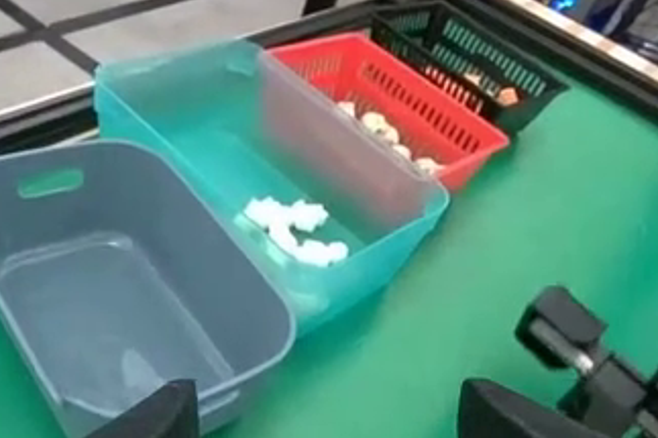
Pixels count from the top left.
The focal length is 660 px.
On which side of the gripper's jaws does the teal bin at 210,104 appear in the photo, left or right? left
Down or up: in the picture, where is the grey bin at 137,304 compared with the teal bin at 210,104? down
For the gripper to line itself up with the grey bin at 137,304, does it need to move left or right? left
